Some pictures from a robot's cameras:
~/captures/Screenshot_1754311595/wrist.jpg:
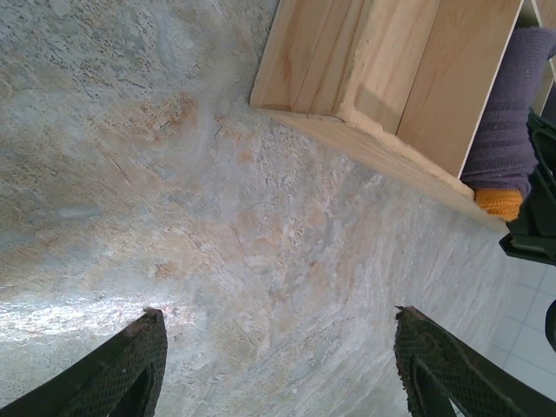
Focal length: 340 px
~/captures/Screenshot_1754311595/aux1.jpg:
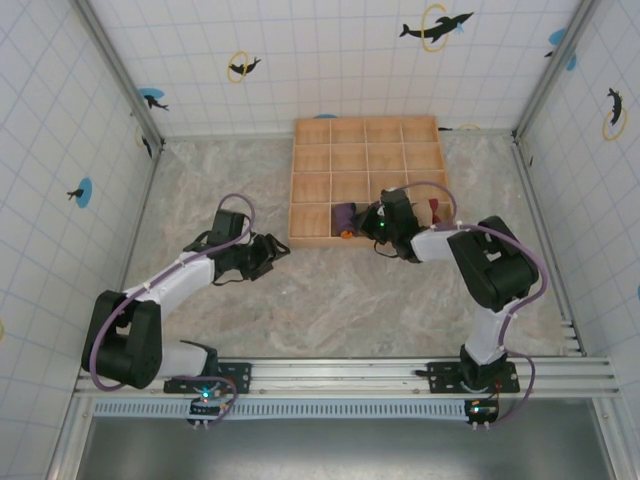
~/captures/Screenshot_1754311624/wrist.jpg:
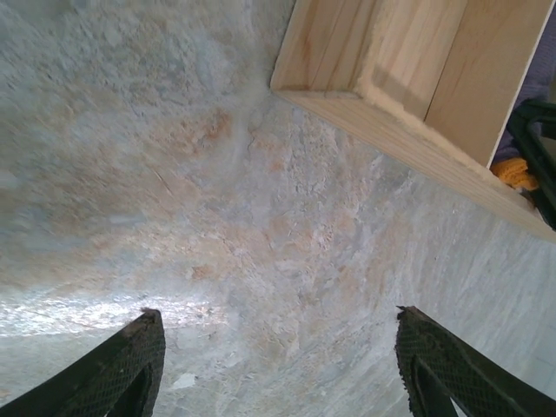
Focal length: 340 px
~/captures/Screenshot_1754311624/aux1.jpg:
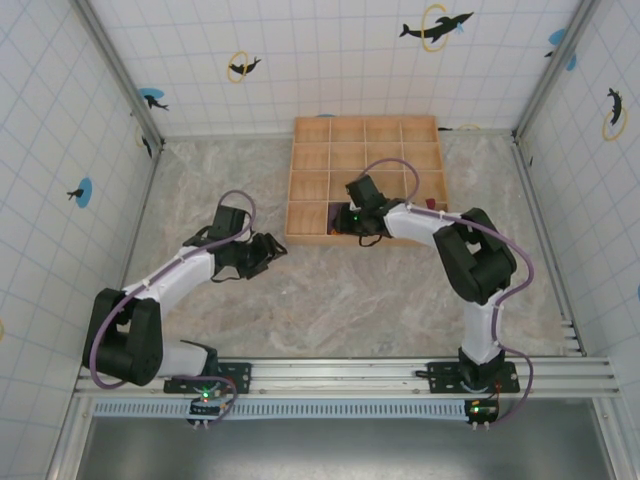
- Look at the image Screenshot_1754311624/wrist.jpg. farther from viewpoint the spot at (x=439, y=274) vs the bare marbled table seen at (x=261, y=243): spot at (x=439, y=274)
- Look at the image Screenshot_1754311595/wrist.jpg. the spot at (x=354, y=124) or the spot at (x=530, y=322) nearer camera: spot at (x=354, y=124)
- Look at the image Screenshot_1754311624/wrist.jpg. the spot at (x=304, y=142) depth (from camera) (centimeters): 16.4
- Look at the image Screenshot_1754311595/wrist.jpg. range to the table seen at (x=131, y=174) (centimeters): 12.0
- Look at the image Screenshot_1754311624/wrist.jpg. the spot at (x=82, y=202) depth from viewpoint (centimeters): 11.5
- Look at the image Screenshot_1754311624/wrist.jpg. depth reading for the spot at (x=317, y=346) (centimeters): 21.3
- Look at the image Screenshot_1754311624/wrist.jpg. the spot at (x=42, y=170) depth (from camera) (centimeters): 10.6
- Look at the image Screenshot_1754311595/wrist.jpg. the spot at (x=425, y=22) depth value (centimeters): 20.0
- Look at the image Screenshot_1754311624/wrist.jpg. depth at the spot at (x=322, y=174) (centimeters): 17.6
